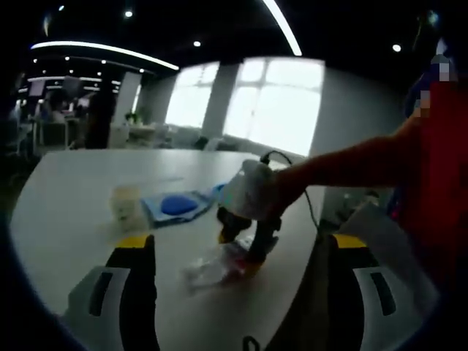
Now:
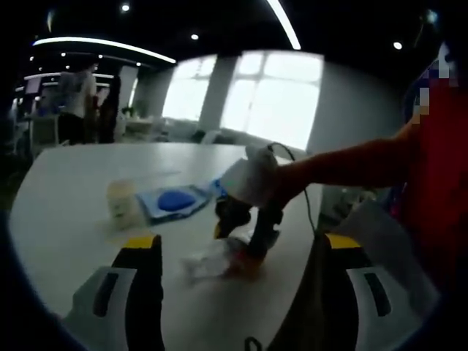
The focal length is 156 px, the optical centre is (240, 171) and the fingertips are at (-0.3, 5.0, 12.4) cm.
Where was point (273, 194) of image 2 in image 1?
[271, 206]
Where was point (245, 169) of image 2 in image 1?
[242, 184]
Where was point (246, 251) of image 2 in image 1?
[246, 257]
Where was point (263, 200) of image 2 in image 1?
[261, 214]
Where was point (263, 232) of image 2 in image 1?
[262, 239]
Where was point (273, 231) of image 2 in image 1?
[272, 237]
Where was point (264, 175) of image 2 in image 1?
[260, 191]
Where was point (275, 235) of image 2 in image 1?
[274, 241]
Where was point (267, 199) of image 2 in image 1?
[265, 213]
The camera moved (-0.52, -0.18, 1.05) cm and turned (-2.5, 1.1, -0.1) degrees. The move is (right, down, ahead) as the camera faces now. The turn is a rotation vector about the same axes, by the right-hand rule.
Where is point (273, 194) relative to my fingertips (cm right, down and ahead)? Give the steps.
In image 1: (271, 206)
Lens distortion: small
Without the rotation = (271, 206) rotated by (2.5, -1.1, 0.1) degrees = (268, 199)
Disparity in x = 268 − 273 = -5 px, too small to triangulate
Depth ≈ 20.0 cm
Right of the camera ≈ 4.3 cm
Down from the camera ≈ 3.1 cm
From the fingertips = (right, down, depth) − fingertips = (4.3, 3.1, 20.0) − (-0.3, 5.0, 12.4) = (4.6, -1.9, 7.6) cm
Would closing now pinch that exact spot? no
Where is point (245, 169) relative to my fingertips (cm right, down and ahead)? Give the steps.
In image 1: (242, 184)
Lens distortion: small
Without the rotation = (242, 184) rotated by (2.5, -1.1, 0.1) degrees = (239, 177)
Disparity in y = 177 − 169 = 8 px, too small to triangulate
Depth ≈ 18.8 cm
Right of the camera = (x − centre x) × depth / focal length = (245 − 240) × 18.8 / 156 = 0.6 cm
Down from the camera = (y − centre y) × depth / focal length = (169 − 171) × 18.8 / 156 = -0.2 cm
From the fingertips = (right, down, depth) − fingertips = (0.6, -0.2, 18.8) − (-0.3, 5.0, 12.4) = (0.9, -5.2, 6.4) cm
Would closing now pinch that exact spot? no
